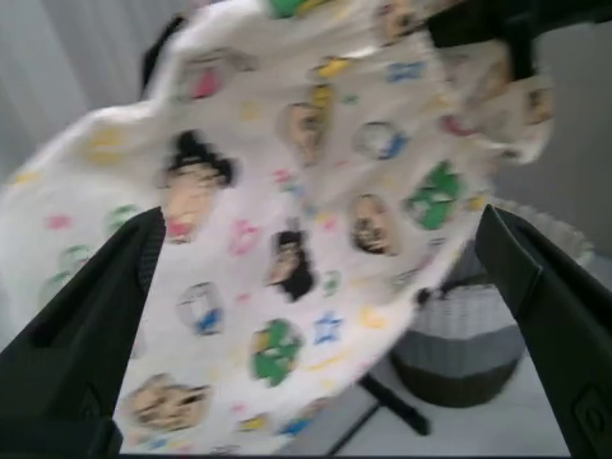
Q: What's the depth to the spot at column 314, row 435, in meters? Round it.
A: 1.07 meters
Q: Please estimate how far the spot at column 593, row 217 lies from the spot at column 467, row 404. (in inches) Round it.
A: 33 inches
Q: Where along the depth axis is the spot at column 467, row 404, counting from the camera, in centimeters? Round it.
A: 108 centimeters
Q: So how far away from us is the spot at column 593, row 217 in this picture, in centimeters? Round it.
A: 145 centimeters
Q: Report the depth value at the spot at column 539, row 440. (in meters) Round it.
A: 1.00 meters
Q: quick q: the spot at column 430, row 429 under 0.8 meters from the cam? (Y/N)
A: N
